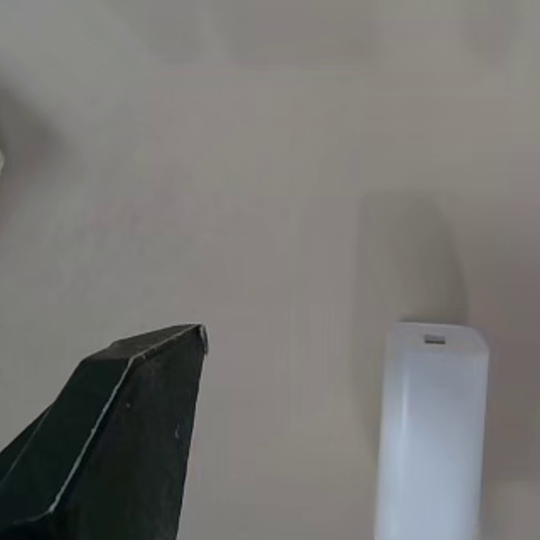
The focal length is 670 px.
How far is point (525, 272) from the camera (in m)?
0.174
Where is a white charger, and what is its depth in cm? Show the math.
Pixel: (437, 363)
Edges: (380, 456), (481, 462)
Span in pixels = √((481 − 380)² + (462 − 456)²) = 101 px
Actual span ≈ 2.3 cm
Distance = focal length × actual span / span in pixels = 670 × 2.3 / 101 = 15.3 cm
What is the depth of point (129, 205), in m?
0.173
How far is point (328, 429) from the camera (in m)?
0.179
